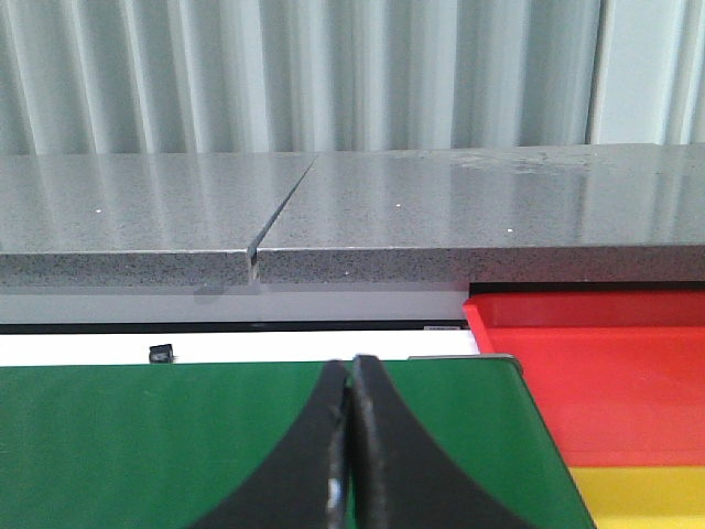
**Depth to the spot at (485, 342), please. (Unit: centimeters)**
48.2 cm

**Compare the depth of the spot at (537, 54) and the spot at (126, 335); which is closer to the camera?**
the spot at (126, 335)

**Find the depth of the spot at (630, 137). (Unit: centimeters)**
105.9 cm

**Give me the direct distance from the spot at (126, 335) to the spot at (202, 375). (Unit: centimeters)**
24.6 cm

